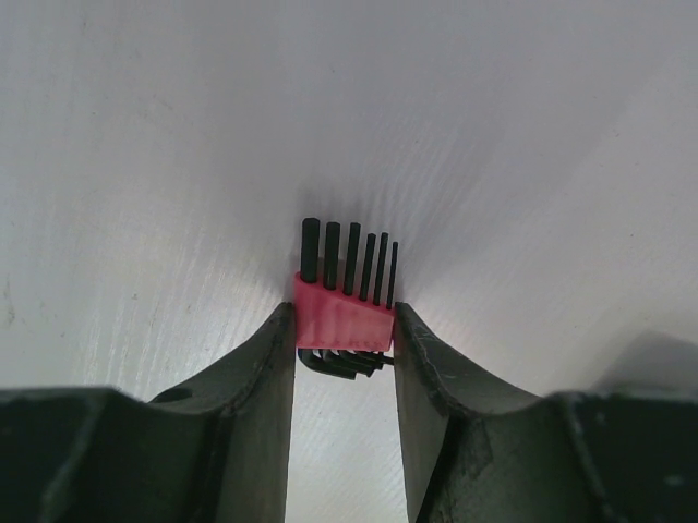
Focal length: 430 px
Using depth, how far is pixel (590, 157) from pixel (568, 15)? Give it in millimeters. 40
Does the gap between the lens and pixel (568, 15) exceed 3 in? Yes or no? Yes.
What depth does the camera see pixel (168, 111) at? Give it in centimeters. 11.6
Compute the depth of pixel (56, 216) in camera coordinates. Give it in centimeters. 13.1
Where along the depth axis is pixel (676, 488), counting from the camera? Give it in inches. 1.2
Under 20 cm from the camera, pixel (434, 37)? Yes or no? Yes.
